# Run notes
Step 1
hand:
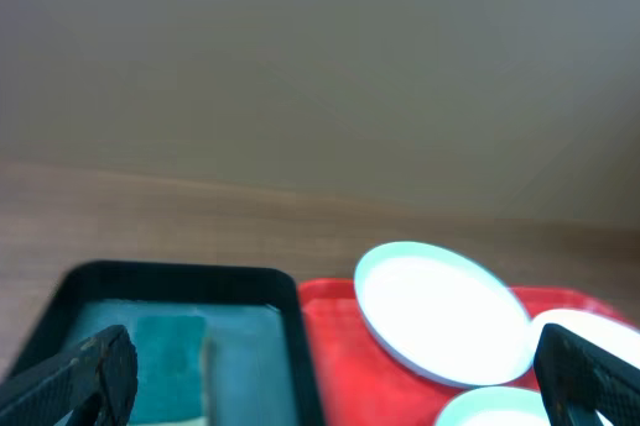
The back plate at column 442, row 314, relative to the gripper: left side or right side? right
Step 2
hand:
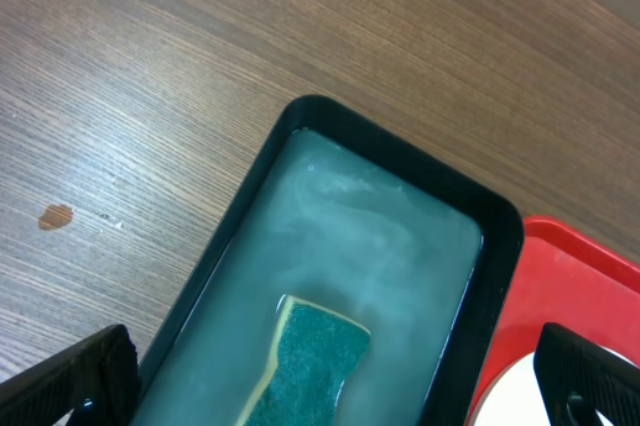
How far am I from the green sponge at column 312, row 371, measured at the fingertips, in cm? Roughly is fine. 16
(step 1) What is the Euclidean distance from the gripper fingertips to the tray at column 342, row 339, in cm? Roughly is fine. 29
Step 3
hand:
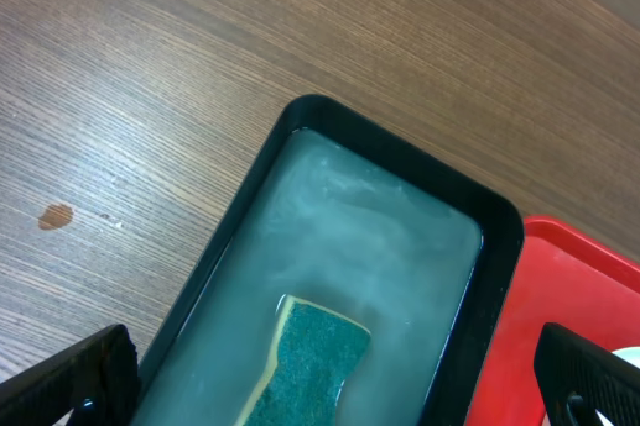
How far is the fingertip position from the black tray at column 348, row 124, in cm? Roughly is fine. 20
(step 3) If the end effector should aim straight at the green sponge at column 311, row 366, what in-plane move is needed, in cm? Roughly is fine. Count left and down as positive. [1, 12]
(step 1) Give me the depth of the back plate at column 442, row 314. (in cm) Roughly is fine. 43
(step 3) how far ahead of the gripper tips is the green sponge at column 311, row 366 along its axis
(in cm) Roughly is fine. 10
